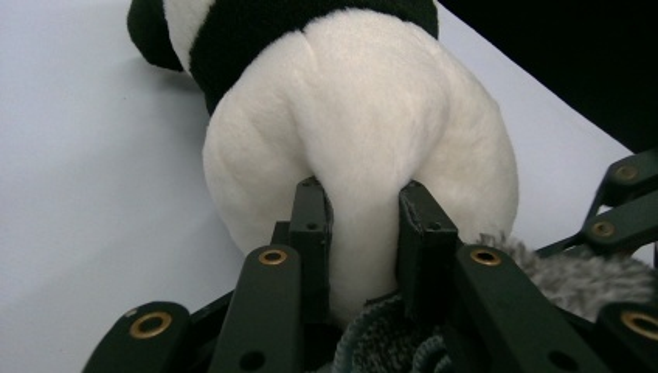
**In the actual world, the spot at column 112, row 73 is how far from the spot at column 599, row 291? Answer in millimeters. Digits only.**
254

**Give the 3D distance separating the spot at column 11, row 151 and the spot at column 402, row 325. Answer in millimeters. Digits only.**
189

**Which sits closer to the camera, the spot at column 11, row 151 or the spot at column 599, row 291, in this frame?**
spot at column 599, row 291

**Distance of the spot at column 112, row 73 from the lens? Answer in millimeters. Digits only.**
201

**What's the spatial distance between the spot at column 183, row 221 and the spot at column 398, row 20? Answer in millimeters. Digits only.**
134

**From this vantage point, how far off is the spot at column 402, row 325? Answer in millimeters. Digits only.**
85

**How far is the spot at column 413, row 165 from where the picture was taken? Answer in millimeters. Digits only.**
89

